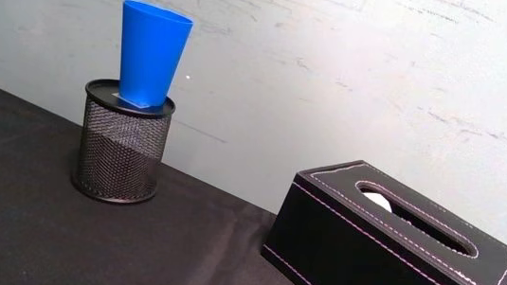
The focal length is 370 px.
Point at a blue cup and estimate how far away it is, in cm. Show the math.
Location: (153, 32)
Edges: (121, 48), (176, 66)
Size in the image = sqrt((176 - 121)^2 + (66 - 48)^2) = 58 px
Actual size: about 5.0 cm
Distance from the camera = focal length * actual size / size in the image = 370 * 5.0 / 58 = 31.9 cm
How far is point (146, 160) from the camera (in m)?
0.35
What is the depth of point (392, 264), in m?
0.28
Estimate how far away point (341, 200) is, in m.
0.30
